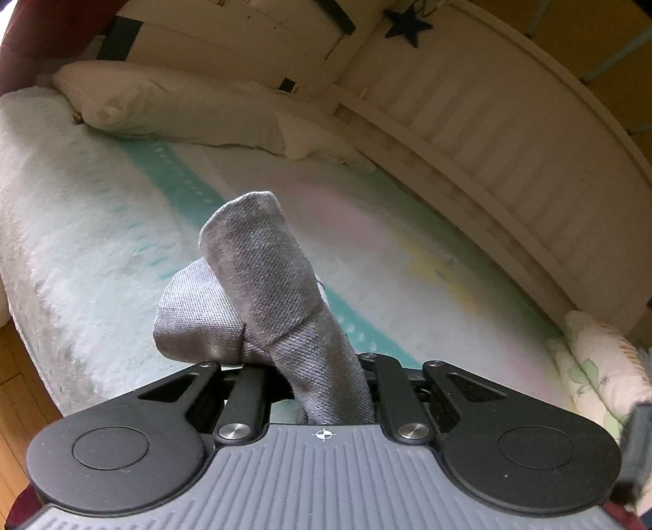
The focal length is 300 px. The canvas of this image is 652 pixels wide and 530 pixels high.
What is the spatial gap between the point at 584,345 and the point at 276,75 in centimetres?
176.8

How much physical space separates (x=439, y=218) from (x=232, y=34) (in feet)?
4.25

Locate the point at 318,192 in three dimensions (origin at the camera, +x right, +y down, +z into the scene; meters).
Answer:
(-0.029, -0.263, 0.856)

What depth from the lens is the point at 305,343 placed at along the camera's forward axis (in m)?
0.09

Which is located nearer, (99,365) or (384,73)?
(99,365)

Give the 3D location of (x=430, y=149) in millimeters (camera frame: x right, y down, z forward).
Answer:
(538, -717, 1478)

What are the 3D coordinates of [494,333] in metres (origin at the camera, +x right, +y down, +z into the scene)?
(0.500, 0.146, 0.841)

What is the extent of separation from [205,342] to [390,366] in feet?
0.21

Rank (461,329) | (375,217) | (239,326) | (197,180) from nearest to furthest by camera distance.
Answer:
(239,326) → (197,180) → (461,329) → (375,217)

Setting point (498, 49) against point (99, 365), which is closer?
point (99, 365)

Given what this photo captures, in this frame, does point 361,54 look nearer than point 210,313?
No

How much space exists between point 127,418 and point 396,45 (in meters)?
2.07

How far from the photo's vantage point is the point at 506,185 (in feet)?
4.56

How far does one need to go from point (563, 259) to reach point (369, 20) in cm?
173.6

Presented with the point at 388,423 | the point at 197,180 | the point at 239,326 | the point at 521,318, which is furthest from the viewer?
the point at 521,318

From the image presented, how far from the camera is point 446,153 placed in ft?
4.88

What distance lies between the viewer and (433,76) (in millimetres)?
1414

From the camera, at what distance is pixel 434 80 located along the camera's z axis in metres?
1.42

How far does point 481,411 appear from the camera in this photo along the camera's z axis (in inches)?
2.69

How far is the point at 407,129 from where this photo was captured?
1.52m

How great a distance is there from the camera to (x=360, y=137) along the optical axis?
1.61 metres

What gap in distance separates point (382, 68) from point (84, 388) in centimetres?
197.3

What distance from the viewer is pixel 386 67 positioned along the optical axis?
1.50 m
